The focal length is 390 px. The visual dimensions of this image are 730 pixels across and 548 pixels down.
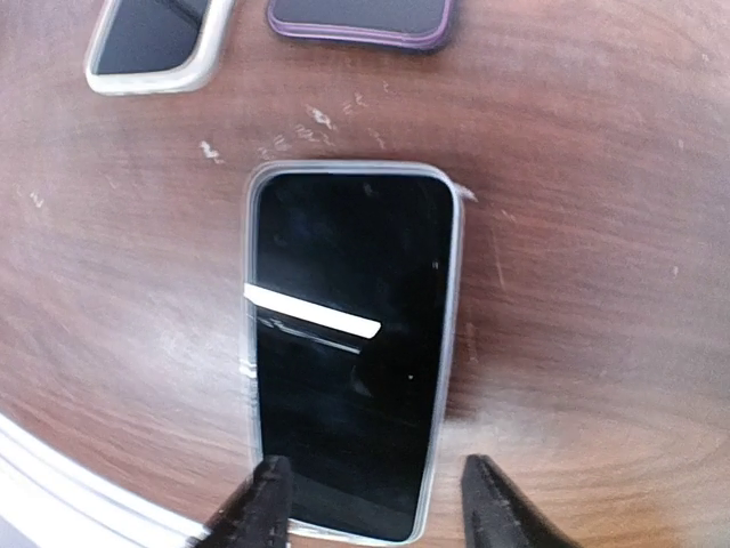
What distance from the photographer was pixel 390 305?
123 millimetres

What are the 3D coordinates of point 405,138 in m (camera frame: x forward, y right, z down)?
(0.138, 0.013, -0.049)

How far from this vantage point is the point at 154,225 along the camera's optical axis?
151 mm

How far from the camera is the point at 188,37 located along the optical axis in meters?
0.133

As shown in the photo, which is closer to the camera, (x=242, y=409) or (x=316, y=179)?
(x=316, y=179)

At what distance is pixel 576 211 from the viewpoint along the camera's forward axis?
0.133m

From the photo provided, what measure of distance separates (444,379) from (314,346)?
4.5 centimetres

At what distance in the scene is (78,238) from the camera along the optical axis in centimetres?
15.6

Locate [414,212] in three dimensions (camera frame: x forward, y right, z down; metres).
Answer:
(0.119, 0.014, -0.018)

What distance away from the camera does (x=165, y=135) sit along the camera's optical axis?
0.147 metres

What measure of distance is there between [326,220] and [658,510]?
21.8cm

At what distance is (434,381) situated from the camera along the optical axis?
12.4cm

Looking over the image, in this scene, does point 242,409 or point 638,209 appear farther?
point 242,409

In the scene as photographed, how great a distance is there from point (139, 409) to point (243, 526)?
133 mm

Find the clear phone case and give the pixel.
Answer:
(342, 170)

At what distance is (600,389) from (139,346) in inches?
8.04

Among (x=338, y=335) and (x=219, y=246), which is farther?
(x=219, y=246)

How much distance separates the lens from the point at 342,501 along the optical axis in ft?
0.446
